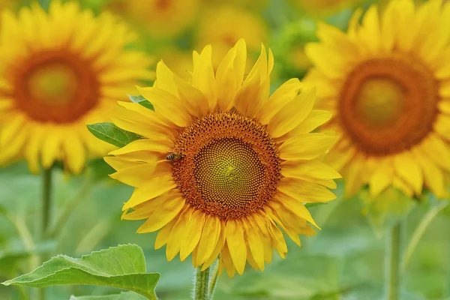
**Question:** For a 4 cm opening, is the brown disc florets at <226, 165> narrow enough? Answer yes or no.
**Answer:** no

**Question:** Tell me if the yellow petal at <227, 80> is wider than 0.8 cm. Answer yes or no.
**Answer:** yes

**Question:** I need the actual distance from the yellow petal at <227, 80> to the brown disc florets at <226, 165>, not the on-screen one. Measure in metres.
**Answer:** 0.071 m

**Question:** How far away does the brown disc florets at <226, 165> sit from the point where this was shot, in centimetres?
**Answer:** 95.9 cm

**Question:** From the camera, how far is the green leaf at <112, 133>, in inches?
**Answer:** 37.3 in

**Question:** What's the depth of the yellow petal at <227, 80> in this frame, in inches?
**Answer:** 37.2 in

